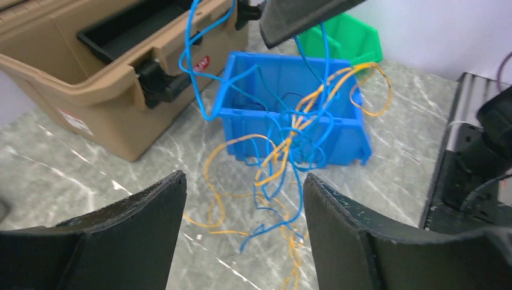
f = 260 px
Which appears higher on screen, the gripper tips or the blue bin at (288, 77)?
The blue bin at (288, 77)
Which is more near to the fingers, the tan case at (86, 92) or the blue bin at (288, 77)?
The tan case
